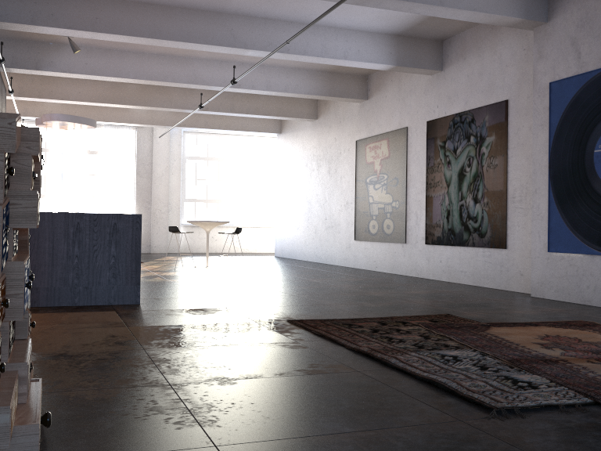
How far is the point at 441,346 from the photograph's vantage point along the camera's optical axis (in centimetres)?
488

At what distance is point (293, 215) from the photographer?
724 inches

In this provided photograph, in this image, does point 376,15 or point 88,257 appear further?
point 376,15

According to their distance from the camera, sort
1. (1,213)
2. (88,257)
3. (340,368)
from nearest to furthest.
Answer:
(1,213), (340,368), (88,257)

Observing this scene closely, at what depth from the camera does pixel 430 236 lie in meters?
11.7

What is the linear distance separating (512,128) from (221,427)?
7.75m

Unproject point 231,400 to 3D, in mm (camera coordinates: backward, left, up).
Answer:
(-3400, 335, -850)

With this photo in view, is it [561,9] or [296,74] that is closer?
[561,9]

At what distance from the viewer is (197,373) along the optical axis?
4.00m

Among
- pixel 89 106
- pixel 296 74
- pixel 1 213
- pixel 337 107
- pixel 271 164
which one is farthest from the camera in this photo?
pixel 271 164

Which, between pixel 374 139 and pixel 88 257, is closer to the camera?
pixel 88 257

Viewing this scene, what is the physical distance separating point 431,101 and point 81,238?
670 cm

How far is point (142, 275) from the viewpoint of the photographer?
11748 mm

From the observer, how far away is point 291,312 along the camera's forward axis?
693 centimetres

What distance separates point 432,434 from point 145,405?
4.39 ft

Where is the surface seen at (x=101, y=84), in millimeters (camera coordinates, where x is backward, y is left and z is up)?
(-15162, 4322, 3069)

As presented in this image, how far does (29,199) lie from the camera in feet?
9.11

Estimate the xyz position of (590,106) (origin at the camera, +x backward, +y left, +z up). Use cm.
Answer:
(-785, -334, 137)

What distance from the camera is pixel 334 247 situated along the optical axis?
617 inches

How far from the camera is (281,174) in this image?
19.5 meters

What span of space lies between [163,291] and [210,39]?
3.75 m

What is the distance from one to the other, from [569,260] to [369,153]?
6366mm

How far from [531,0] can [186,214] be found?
48.8 ft
